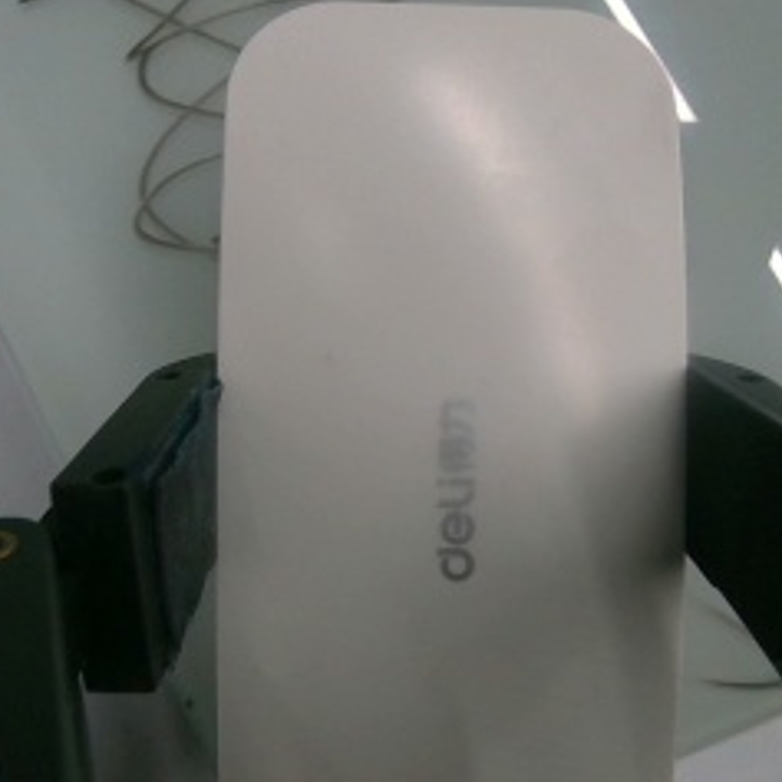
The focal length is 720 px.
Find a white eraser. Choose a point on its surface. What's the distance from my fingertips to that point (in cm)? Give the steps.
Where the fingertips would meet: at (447, 441), depth ≈ 11.2 cm
White eraser: at (453, 298), depth ≈ 9.4 cm
Forward = object depth - fingertip depth = 9.4 - 11.2 = -1.8 cm
Right of the fingertips ≈ -0.1 cm
Down from the fingertips ≈ -2.0 cm
Straight-line distance = sqrt(forward^2 + right^2 + down^2) = sqrt((-1.8)^2 + (-0.1)^2 + (-2.0)^2) = 2.7 cm
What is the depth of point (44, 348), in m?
0.15
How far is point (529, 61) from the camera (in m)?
0.10
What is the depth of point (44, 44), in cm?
14.6
